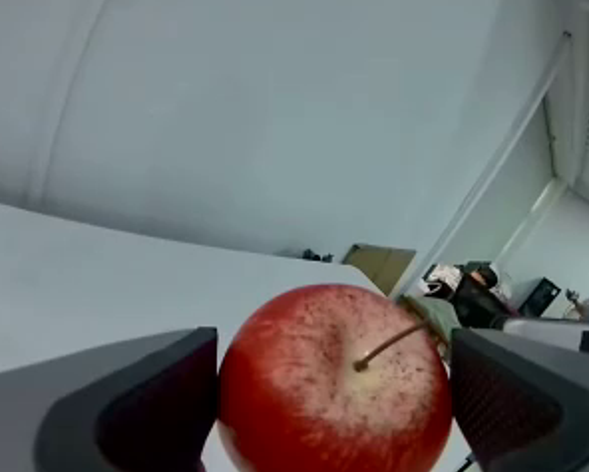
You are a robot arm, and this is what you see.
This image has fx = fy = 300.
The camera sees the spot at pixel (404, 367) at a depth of 3.8 inches.
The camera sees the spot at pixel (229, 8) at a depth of 18.3 inches.
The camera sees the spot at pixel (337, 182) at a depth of 36.1 inches.
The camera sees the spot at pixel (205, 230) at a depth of 30.2 inches.
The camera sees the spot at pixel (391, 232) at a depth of 51.0 inches.
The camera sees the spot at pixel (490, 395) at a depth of 3.0 inches.
